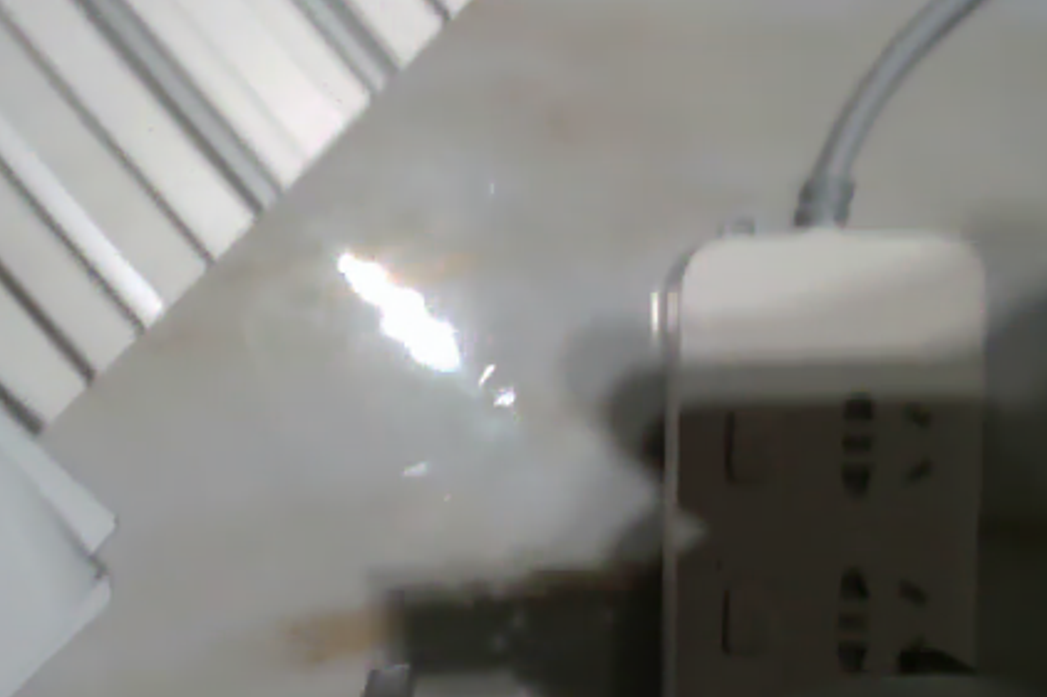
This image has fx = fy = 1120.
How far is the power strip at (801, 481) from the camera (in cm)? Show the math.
Real span ≈ 7.5 cm
Opposite edges: (671, 481), (978, 481)
Apparent span = 978 - 671 = 307 px
Depth = focal length * real span / apparent span = 1120 * 7.5 / 307 = 27.4 cm
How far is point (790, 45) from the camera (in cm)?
30.2
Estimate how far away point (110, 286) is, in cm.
31.2
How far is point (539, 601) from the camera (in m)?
0.311
